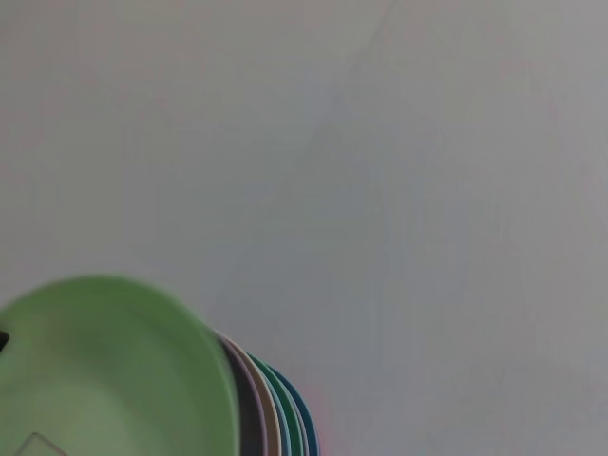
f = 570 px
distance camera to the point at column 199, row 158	693 mm
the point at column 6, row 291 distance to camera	648 mm
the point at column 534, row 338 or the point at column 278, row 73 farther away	the point at column 278, row 73
